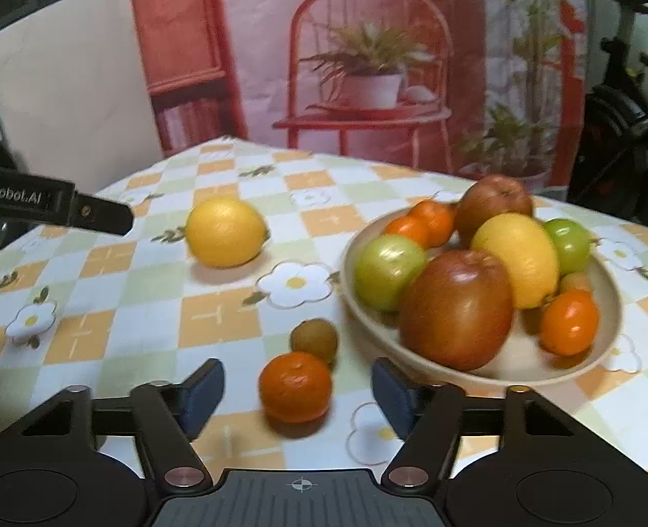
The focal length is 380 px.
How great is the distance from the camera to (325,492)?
0.054m

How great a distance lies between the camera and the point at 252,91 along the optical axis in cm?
79.6

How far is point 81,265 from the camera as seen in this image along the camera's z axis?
31.7 centimetres

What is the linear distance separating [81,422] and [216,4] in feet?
2.844

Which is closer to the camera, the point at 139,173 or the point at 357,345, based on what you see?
the point at 357,345

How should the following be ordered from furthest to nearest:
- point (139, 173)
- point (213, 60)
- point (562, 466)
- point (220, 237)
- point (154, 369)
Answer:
point (213, 60), point (139, 173), point (220, 237), point (154, 369), point (562, 466)

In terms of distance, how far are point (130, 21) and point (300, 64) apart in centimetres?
58.1

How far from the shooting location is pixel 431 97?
87.6 cm

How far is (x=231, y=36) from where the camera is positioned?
0.714 metres

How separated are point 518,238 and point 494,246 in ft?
0.050

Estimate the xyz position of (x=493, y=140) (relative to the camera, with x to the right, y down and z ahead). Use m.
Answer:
(0.485, -0.349, 0.967)

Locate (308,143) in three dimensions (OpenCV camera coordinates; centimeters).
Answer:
(-3.6, -29.2, 89.8)

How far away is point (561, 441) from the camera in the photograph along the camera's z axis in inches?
2.37

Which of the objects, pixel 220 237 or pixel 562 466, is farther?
pixel 220 237

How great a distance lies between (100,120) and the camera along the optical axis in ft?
3.242

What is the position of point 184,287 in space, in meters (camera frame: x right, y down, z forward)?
(-0.107, 0.018, 0.278)

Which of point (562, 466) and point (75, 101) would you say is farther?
point (75, 101)

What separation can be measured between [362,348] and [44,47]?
1.294 metres

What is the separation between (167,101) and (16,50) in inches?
27.71

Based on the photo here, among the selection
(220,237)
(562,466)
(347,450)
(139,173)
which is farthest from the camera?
(139,173)

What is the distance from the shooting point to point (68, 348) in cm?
22.3

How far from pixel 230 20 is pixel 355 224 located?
650mm

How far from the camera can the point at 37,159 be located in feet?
3.237
